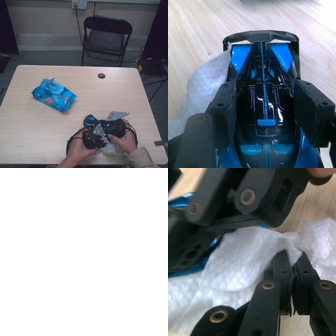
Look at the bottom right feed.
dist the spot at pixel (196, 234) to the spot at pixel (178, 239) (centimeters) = 0.7
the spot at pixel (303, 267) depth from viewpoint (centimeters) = 6.5
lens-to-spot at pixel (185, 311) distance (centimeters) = 9.3
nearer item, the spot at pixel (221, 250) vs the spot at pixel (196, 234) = spot at pixel (196, 234)
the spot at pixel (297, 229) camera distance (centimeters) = 14.1
